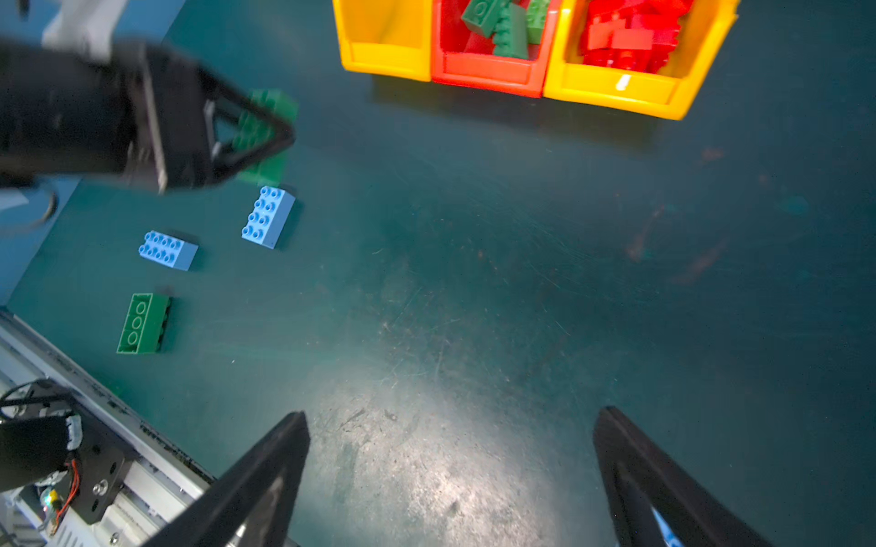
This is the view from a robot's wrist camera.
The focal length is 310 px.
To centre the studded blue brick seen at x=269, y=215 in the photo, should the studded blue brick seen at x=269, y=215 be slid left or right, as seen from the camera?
right
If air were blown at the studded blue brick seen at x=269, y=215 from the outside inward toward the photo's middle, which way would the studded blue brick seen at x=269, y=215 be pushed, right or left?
right
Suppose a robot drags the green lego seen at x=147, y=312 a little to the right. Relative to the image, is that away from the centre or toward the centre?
toward the centre
